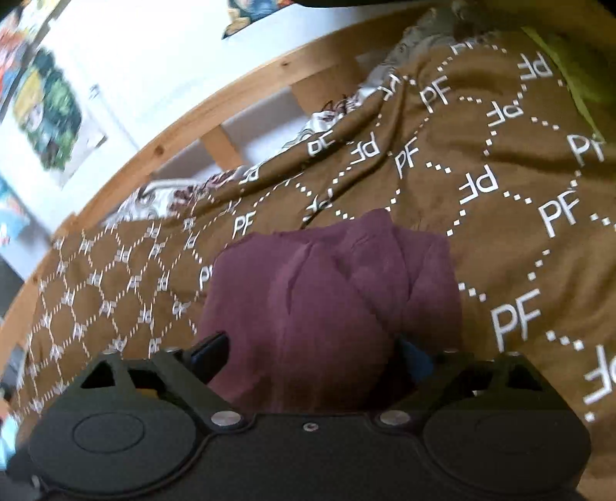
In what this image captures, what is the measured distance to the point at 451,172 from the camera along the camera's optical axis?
0.198 m

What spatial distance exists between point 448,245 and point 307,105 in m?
0.366

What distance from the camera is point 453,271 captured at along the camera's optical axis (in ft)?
0.571

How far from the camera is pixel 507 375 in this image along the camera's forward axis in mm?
70

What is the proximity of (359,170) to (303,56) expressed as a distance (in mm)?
276

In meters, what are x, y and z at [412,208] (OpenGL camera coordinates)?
(0.081, 0.046, -0.218)

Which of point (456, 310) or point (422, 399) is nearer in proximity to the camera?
point (422, 399)

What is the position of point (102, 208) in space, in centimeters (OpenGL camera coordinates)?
(-49.5, 13.6, -53.7)

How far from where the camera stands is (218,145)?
47.2cm

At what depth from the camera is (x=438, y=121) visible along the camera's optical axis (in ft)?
0.675

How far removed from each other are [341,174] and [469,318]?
0.555 ft

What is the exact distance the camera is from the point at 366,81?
1.096ft

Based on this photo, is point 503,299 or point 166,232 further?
point 166,232

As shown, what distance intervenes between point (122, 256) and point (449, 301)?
0.515 m

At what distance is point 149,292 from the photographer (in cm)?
39.0

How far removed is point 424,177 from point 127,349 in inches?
17.28

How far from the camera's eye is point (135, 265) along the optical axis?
430mm

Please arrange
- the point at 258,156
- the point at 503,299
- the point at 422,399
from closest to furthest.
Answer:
the point at 422,399, the point at 503,299, the point at 258,156

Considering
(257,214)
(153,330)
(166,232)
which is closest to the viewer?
(257,214)

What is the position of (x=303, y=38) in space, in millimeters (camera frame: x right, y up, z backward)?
(-15, 400, -389)

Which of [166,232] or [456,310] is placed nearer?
[456,310]

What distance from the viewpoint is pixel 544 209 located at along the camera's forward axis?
13.7 cm

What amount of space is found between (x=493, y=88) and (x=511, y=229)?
0.411ft
